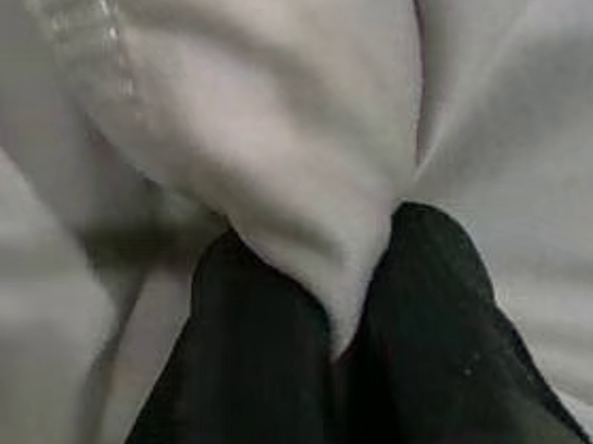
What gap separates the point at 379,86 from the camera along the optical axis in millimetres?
76

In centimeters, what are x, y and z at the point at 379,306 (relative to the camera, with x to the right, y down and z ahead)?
(0.6, 0.6, 6.7)

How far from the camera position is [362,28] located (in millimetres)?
74

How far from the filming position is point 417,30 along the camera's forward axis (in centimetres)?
8.0

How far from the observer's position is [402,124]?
79 mm

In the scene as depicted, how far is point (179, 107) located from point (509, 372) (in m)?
0.033

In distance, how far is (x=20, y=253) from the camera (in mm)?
90

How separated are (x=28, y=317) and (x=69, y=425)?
0.014 meters

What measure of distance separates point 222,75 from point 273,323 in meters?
0.021

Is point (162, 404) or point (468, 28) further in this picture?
point (468, 28)

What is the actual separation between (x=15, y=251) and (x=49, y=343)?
0.011 m

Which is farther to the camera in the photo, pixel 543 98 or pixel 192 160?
pixel 543 98

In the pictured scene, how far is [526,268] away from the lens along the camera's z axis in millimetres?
105

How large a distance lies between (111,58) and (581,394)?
73 millimetres

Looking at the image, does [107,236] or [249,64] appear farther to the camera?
[107,236]

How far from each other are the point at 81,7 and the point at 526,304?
6.4cm

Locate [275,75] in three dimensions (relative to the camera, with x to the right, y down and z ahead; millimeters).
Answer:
(-2, -12, 71)

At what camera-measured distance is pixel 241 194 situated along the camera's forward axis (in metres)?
0.070

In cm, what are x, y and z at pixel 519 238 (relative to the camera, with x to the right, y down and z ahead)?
(2.6, 0.2, 10.3)

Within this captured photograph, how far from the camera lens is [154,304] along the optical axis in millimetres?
92

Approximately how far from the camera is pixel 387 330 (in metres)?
0.066
